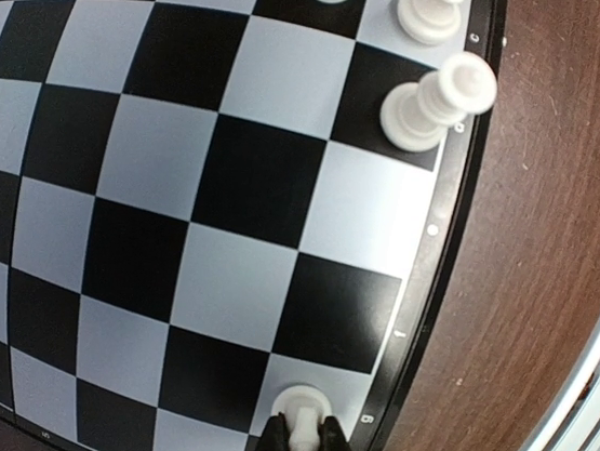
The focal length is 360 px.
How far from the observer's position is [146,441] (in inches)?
4.09

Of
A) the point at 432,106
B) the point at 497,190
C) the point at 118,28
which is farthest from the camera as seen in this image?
the point at 497,190

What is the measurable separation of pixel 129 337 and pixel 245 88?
8.2 centimetres

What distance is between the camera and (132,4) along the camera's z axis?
9.3 centimetres

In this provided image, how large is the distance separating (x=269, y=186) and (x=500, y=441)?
14.5 centimetres

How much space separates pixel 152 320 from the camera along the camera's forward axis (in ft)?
0.330

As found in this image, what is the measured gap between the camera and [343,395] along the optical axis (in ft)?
0.338

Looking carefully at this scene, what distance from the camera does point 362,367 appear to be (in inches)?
4.04

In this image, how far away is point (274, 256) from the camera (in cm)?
10.0

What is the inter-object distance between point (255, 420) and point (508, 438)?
0.375 feet

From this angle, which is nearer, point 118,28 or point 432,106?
point 432,106

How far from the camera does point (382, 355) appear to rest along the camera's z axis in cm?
10.2

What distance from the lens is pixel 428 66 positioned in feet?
0.317

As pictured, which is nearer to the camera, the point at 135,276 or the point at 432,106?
the point at 432,106

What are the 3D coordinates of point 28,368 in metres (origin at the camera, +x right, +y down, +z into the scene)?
(-0.100, 0.051, 0.101)

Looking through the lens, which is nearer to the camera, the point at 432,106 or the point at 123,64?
the point at 432,106

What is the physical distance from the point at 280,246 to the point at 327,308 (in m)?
0.022

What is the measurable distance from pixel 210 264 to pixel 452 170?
74 mm

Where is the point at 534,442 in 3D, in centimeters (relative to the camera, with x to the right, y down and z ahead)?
(11.0, 10.0, 12.4)

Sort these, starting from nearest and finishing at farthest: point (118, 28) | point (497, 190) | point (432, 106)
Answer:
point (432, 106) → point (118, 28) → point (497, 190)

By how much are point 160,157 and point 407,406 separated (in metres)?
0.121

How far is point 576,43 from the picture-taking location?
112mm

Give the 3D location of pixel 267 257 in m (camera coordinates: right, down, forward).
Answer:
(-0.009, 0.009, 0.100)
